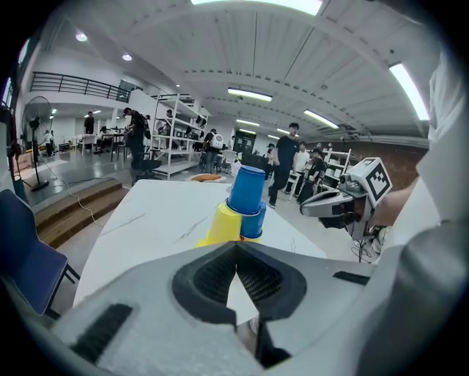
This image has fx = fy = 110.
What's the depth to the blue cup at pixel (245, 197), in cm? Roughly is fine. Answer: It's roughly 19 centimeters from the lens.
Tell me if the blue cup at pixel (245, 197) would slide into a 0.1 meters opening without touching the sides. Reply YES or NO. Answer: YES
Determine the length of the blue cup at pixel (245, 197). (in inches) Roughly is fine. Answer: It measures roughly 3 inches.
